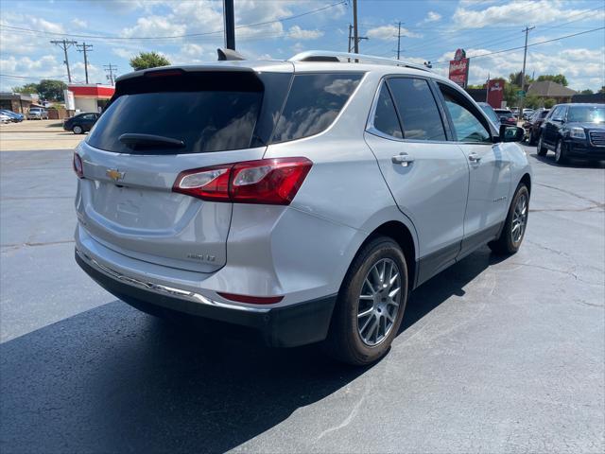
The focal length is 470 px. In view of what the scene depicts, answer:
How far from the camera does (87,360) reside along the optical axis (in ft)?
10.6

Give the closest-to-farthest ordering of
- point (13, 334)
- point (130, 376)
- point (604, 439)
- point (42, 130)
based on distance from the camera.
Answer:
point (604, 439) < point (130, 376) < point (13, 334) < point (42, 130)

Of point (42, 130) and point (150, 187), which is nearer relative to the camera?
point (150, 187)

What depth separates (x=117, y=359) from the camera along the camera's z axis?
10.7 feet

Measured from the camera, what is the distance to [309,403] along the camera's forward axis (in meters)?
2.78

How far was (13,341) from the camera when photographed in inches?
138

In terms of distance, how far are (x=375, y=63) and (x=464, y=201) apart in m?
1.42

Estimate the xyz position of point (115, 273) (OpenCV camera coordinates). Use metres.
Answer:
(-1.09, 0.27, 2.75)

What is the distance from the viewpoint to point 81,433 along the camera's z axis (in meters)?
2.51

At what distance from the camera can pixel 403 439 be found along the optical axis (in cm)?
247

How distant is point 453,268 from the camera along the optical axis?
519 centimetres

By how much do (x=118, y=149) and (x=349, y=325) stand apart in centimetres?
172

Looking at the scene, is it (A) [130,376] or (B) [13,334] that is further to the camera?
(B) [13,334]

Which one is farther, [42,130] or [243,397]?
[42,130]

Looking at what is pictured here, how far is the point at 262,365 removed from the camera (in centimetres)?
318

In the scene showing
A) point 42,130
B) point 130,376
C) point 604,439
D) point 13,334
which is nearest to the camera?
point 604,439

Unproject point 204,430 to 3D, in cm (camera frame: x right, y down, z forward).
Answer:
(-52, 109, 253)

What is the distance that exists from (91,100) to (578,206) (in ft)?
196

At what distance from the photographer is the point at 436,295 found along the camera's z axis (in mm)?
4410

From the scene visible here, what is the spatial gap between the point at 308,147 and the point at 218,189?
0.53 metres

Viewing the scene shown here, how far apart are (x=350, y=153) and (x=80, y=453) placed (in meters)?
2.10

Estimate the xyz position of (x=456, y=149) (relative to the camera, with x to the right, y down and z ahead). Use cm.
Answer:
(124, -62, 381)

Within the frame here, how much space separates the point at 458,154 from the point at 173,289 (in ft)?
8.30
